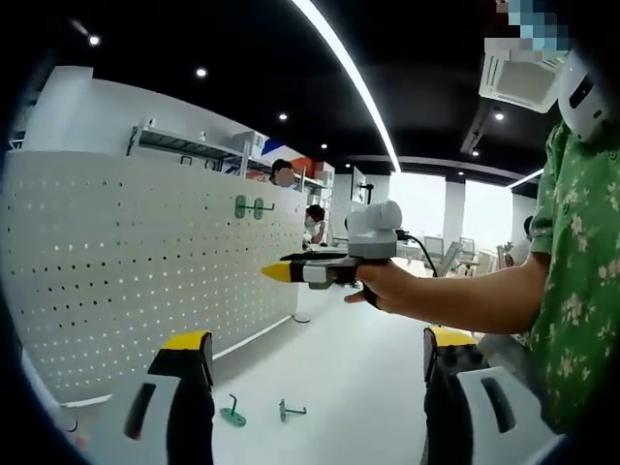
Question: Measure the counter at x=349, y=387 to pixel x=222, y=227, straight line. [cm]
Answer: 38.6

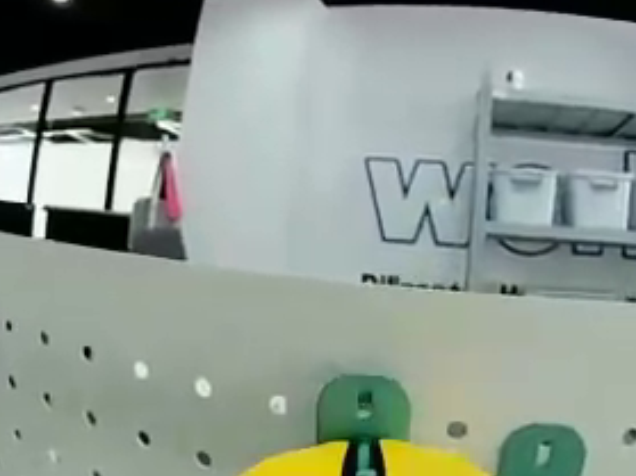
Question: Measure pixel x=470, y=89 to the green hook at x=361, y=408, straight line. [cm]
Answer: 263.3

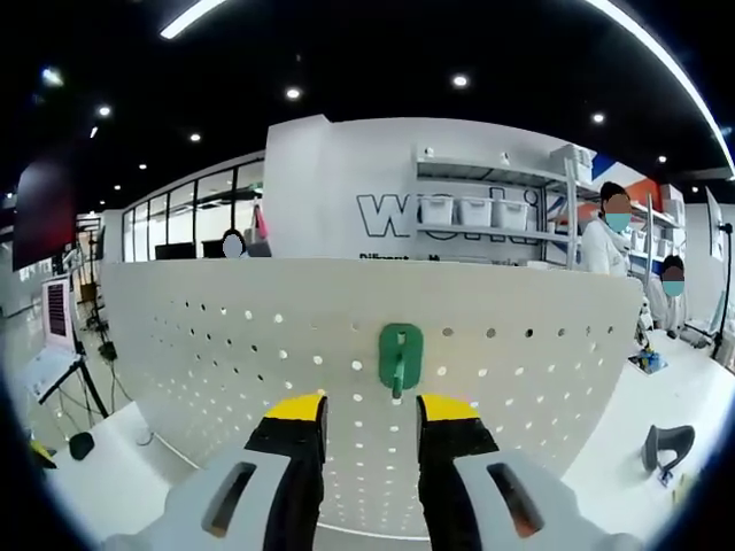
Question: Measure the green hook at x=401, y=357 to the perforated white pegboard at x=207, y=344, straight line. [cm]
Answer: 16.3

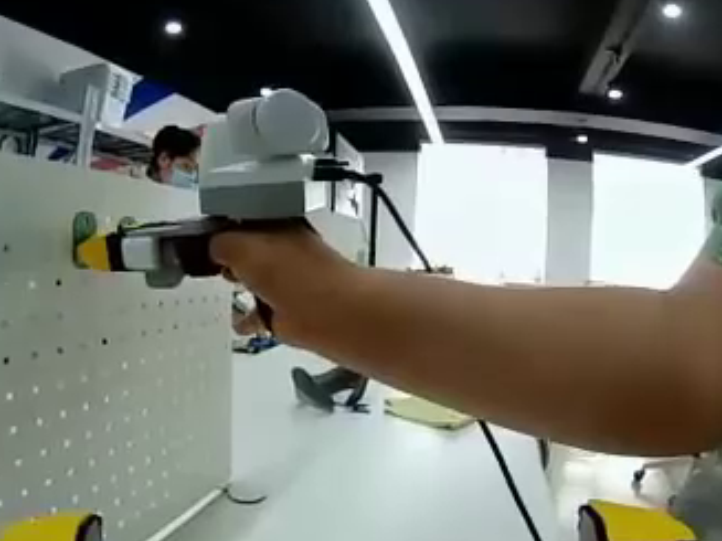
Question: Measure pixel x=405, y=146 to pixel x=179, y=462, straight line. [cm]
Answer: 582.2

